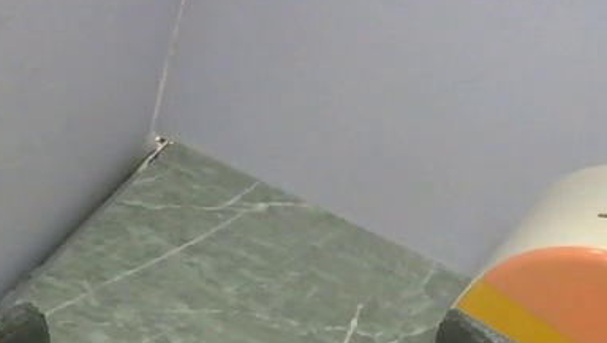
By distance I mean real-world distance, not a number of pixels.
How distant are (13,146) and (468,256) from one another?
1.650 feet

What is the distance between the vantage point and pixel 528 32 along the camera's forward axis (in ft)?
2.115

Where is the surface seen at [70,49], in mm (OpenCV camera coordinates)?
(-186, -96, 544)

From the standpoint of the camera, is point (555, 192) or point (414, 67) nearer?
point (555, 192)

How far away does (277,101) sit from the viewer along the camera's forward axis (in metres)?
0.763

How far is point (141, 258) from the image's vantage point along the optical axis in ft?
2.177

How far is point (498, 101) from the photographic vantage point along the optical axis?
68.5 cm

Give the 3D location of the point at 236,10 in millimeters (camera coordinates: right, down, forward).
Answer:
(-71, -166, 726)

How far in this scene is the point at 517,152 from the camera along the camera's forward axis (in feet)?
2.310

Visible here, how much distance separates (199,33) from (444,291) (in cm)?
39.1

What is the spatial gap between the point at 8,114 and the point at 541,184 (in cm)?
51.1

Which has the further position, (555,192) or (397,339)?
(397,339)

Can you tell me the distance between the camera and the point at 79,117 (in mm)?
609

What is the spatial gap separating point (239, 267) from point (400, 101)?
23.7 cm

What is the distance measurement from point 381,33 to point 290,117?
0.468 ft

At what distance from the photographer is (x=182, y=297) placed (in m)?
0.638

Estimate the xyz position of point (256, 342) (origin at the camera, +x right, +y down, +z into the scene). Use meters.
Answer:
(-0.044, 0.159, 0.624)

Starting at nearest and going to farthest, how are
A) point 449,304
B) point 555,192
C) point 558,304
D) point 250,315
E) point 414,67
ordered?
point 558,304
point 555,192
point 250,315
point 414,67
point 449,304

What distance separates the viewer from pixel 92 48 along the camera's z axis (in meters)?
0.580

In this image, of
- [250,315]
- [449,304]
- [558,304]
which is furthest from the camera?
[449,304]

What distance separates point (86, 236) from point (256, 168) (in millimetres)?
230

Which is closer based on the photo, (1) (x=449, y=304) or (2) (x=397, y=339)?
(2) (x=397, y=339)

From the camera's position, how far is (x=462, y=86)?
2.258 ft
